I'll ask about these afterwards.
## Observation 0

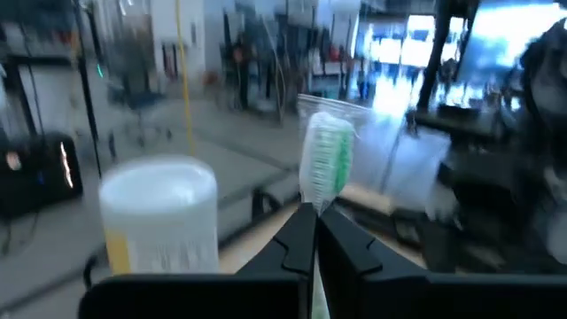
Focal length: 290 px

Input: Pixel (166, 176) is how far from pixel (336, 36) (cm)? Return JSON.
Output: {"value_cm": 427}
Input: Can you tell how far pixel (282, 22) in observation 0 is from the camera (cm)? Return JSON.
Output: {"value_cm": 415}
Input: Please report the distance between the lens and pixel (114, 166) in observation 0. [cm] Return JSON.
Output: {"value_cm": 261}
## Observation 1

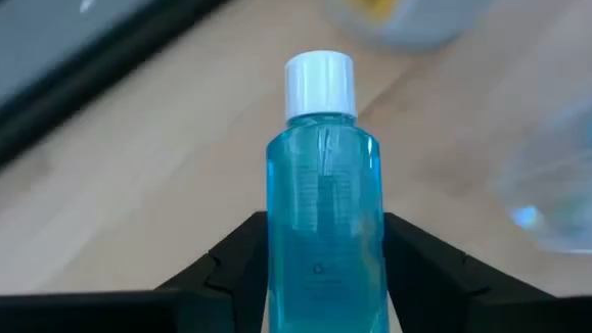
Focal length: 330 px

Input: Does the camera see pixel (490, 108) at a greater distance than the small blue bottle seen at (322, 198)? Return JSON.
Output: {"value": true}
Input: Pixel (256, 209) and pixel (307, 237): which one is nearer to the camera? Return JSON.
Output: {"value": "pixel (307, 237)"}
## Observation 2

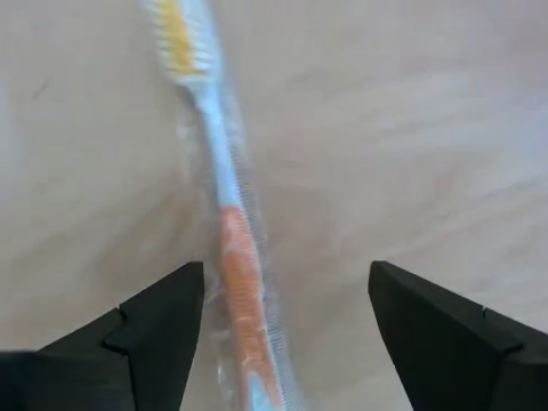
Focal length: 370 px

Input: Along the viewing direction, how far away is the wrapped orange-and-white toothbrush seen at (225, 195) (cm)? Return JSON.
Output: {"value_cm": 11}
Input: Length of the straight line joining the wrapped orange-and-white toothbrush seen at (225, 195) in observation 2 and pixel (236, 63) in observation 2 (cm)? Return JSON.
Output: {"value_cm": 4}
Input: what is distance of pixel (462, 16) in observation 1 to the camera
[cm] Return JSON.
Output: {"value_cm": 20}
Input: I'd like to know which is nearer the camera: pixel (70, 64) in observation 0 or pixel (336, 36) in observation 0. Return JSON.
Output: {"value": "pixel (70, 64) in observation 0"}
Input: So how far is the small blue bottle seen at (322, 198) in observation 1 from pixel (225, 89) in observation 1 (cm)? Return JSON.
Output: {"value_cm": 13}
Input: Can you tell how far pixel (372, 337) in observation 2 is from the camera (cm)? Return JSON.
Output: {"value_cm": 13}
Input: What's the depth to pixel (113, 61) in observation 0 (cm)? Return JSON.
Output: {"value_cm": 305}
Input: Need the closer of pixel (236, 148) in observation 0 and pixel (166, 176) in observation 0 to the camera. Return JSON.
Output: {"value": "pixel (166, 176) in observation 0"}
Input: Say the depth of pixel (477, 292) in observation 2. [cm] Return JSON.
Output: {"value_cm": 14}
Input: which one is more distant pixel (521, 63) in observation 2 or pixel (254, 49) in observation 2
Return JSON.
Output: {"value": "pixel (521, 63) in observation 2"}
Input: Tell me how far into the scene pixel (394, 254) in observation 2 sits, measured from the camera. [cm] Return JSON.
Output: {"value_cm": 13}
